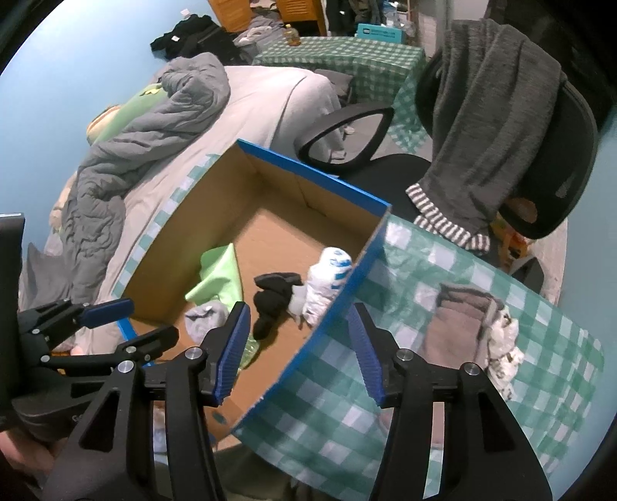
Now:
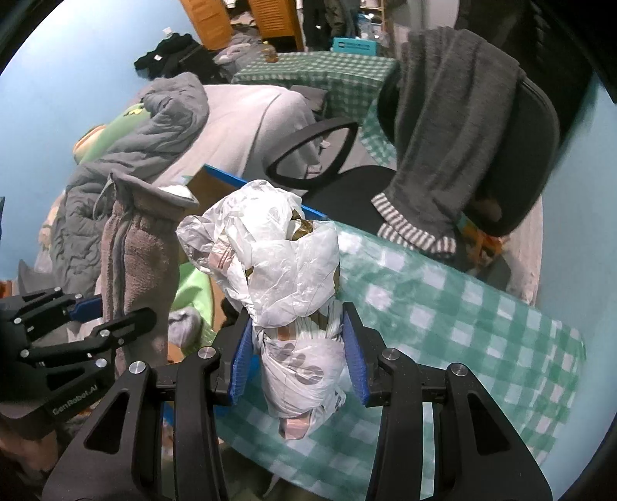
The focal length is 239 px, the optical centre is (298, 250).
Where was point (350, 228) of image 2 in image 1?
[398, 219]
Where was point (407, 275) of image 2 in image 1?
[457, 274]
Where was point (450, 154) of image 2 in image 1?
[490, 149]
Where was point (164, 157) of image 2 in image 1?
[183, 136]
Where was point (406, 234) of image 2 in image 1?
[441, 228]
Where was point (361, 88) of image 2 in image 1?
[388, 75]
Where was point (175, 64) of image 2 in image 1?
[194, 45]
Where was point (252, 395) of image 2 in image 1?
[284, 401]
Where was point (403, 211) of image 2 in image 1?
[439, 204]
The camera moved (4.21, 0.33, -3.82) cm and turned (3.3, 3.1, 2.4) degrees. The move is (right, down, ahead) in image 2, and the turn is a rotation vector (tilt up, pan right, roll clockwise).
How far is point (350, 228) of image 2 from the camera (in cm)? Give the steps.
Same point in image 1: (398, 219)
Lens distortion: too large to triangulate
Depth by eye ≈ 36.0 cm
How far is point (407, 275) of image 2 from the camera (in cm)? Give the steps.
Same point in image 1: (457, 274)
Lens distortion: too large to triangulate
Depth by eye ≈ 31.0 cm
